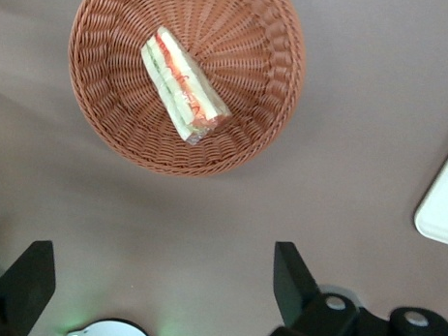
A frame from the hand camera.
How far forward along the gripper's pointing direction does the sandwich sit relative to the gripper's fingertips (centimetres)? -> 28.1
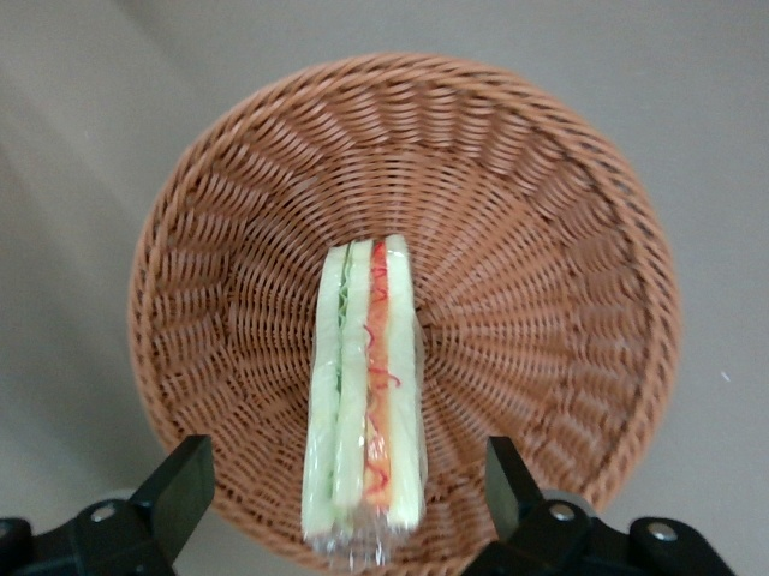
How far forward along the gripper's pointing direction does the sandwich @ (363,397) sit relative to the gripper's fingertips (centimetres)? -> 4.6
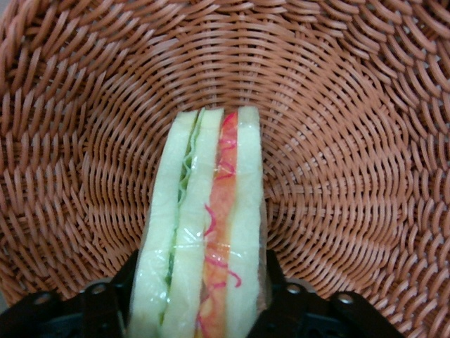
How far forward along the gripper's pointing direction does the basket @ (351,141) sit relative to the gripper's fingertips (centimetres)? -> 0.9
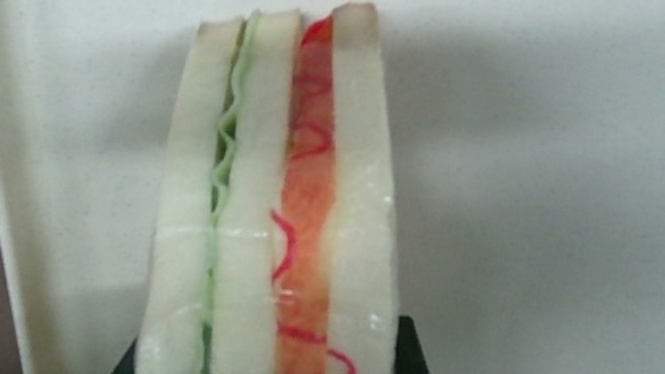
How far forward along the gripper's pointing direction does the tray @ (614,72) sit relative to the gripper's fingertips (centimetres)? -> 2.2
